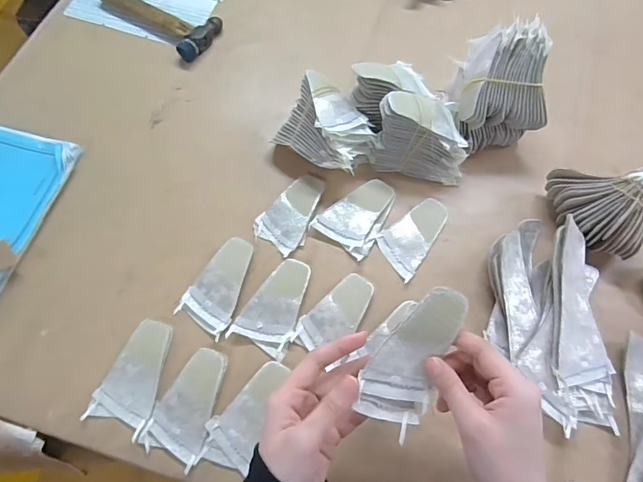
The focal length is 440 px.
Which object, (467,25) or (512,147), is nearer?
(512,147)

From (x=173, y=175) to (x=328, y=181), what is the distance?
0.19 metres

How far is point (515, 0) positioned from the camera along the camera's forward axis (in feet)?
2.08

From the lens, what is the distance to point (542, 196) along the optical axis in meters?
0.50

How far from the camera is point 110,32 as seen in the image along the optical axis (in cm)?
62.8

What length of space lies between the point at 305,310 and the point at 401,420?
0.533 ft

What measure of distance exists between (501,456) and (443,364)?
2.74 inches

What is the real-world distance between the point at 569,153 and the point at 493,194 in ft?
0.39

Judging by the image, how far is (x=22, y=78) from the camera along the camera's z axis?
0.60 m

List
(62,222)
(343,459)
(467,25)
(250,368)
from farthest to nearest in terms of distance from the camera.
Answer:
(467,25), (62,222), (250,368), (343,459)

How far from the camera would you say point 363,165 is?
52.4cm

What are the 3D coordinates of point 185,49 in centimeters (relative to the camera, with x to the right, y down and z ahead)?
(-17.8, -25.1, 58.7)

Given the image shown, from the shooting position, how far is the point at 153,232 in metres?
0.52

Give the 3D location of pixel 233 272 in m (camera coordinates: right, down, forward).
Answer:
(-0.093, 0.034, 0.477)

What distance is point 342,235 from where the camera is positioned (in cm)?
49.2

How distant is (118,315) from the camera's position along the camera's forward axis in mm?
478

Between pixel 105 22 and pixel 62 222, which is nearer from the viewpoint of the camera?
pixel 62 222

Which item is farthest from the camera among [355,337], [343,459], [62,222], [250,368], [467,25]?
[467,25]

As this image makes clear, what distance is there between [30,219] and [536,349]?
21.80 inches

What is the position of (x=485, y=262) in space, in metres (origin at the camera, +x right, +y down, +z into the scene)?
(0.177, 0.023, 0.469)

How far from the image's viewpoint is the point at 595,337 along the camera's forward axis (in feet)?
1.39

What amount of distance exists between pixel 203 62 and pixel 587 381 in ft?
1.92

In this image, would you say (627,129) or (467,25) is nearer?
(627,129)
